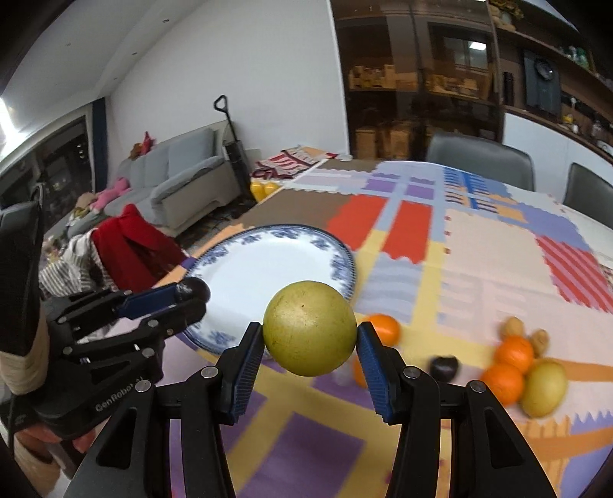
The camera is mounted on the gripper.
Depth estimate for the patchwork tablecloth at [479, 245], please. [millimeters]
281 mm
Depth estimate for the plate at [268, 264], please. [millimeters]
299 mm
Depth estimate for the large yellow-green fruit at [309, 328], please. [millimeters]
98 mm
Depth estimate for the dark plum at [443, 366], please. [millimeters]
148 mm
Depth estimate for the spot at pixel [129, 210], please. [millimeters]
408 mm
